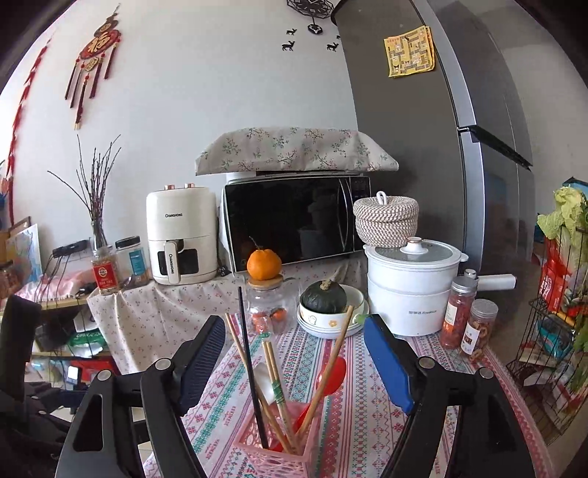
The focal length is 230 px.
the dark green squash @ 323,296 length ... 10 centimetres
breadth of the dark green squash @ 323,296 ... 7 centimetres
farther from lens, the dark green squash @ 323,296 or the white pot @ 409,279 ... The dark green squash
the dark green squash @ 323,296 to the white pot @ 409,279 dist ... 18 centimetres
